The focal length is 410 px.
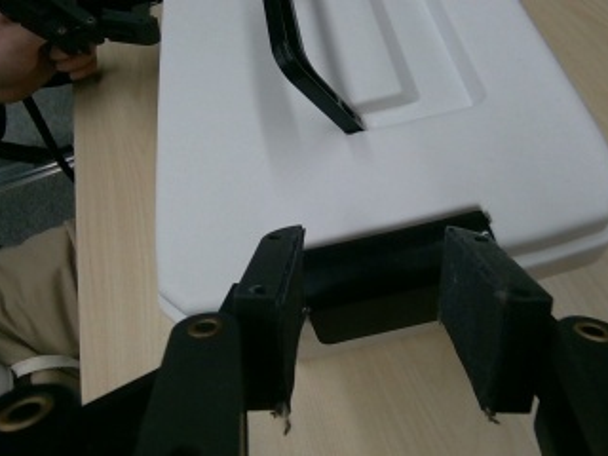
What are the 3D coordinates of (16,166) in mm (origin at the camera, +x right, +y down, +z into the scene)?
(-891, -192, 1339)

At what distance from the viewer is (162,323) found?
0.308 meters

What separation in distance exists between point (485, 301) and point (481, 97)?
115 mm

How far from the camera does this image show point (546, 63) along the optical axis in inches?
6.32

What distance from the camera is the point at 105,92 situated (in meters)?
0.438

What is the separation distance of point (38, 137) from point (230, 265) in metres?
1.549

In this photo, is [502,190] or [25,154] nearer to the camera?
[502,190]

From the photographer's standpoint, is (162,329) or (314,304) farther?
(162,329)

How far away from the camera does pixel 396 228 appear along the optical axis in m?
0.143

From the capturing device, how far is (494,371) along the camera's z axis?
0.237 feet

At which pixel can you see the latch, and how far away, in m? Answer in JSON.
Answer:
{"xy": [377, 285], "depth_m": 0.138}

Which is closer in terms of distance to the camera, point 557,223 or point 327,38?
point 557,223

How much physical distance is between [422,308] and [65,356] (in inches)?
15.90

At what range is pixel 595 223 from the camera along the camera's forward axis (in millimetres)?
133

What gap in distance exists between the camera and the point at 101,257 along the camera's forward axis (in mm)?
347

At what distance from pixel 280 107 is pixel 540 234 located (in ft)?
0.370

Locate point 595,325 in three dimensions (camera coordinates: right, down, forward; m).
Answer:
(0.049, 0.016, 0.065)

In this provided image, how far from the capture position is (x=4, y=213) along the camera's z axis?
1289mm
